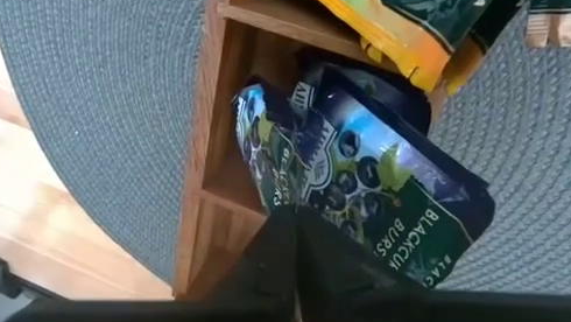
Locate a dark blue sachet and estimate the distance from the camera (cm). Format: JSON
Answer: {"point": [267, 161], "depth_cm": 11.9}
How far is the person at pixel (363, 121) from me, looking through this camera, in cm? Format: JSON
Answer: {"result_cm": null}
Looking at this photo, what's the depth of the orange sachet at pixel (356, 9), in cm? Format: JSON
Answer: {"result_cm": 9.9}
